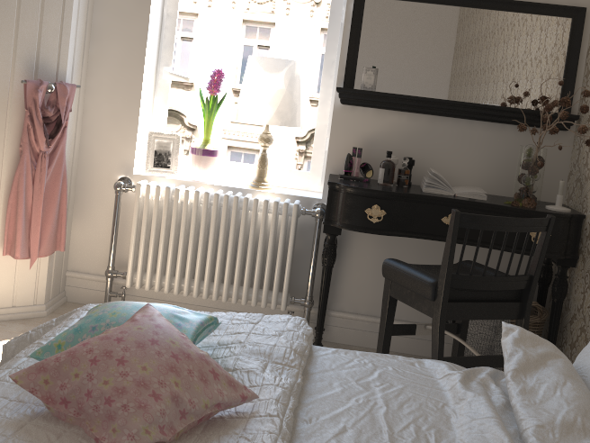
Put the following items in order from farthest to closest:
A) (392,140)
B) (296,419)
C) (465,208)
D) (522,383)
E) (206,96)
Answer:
(206,96), (392,140), (465,208), (522,383), (296,419)

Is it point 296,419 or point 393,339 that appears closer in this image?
point 296,419

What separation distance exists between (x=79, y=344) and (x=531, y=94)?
8.94ft

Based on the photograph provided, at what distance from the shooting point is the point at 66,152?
147 inches

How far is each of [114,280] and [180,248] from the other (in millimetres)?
444

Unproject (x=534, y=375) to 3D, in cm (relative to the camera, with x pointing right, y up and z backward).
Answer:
(61, -39, -210)

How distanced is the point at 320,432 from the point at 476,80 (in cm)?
240

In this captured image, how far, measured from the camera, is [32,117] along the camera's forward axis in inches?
137

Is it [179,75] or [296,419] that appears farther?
[179,75]

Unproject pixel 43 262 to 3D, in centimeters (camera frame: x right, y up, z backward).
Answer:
(-119, -19, -372)

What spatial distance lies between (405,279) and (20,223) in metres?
1.71

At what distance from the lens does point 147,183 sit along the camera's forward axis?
12.7 feet

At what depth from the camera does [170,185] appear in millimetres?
3820

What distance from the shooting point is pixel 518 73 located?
3.73 meters

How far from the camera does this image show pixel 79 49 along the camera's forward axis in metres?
3.71

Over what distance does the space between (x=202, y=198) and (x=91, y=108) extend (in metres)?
0.74

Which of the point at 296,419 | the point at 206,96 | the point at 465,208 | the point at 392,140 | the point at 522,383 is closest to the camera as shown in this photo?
the point at 296,419

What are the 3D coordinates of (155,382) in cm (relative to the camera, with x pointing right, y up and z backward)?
(-27, -31, -156)

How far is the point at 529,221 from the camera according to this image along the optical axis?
115 inches

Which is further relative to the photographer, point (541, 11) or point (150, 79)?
point (150, 79)

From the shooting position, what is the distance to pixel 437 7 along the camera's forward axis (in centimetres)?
370

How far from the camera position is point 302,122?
4085 mm

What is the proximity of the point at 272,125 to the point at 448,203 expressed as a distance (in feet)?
3.54
